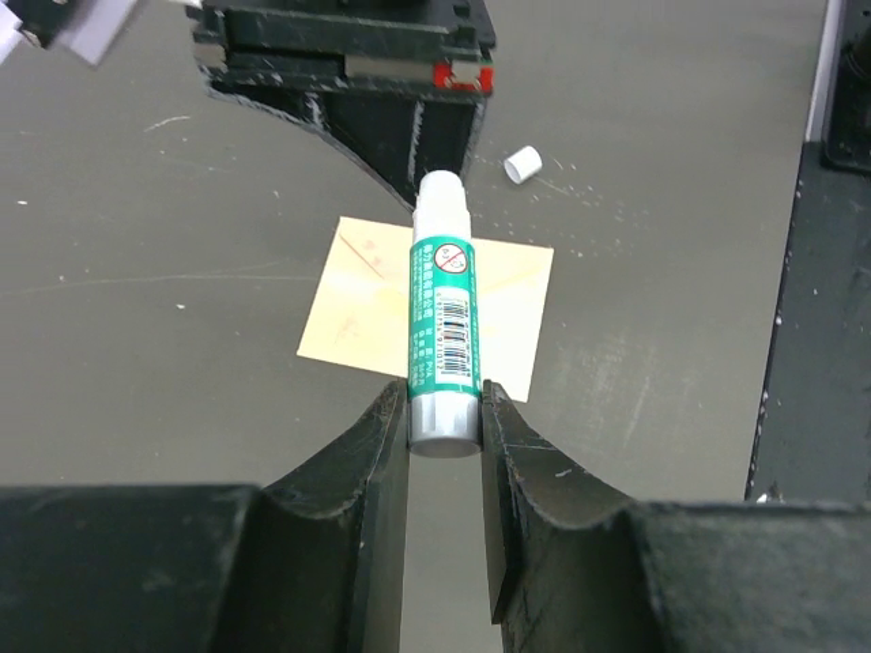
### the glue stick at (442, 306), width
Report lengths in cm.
1.8 cm

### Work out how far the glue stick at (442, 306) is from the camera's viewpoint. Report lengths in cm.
14.4 cm

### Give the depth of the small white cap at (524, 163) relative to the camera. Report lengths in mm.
391 mm

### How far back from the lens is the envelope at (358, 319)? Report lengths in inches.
14.8 in

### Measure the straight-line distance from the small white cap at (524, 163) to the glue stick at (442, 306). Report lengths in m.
0.279 m

